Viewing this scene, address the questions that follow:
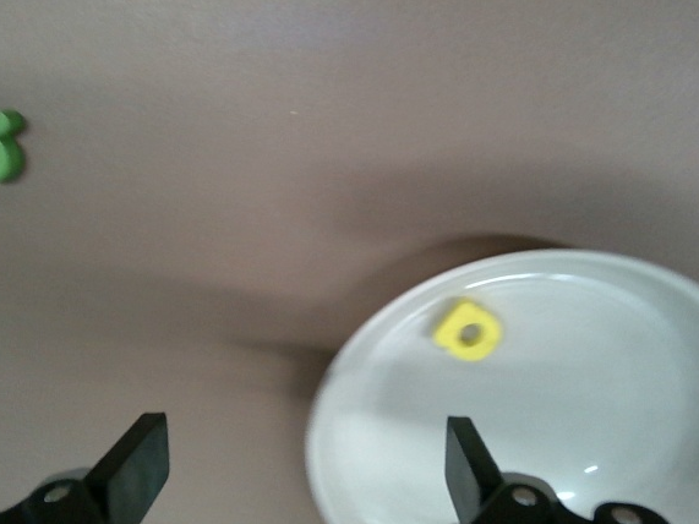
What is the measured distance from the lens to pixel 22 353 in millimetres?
241

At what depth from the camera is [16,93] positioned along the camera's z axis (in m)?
0.20

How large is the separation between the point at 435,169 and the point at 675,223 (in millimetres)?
102

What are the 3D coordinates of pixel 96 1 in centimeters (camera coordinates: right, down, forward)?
(-10.1, -10.4, 18.4)

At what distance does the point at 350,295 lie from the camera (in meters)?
0.22

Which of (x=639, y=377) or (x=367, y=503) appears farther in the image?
(x=367, y=503)

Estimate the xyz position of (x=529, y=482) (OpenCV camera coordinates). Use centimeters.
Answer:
(4.1, 5.1, 11.0)

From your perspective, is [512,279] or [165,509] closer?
[512,279]

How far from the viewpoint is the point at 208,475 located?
257 millimetres

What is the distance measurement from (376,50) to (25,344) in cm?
22.4

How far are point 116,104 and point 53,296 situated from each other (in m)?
0.10

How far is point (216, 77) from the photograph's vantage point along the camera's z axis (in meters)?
0.19

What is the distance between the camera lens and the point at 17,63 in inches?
7.65

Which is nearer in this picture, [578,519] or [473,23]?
[578,519]

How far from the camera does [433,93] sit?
18.7 cm

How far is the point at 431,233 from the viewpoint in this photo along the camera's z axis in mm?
205

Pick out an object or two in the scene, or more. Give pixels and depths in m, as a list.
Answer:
- beige plate [609, 448]: 0.229 m

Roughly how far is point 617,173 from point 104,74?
215 mm
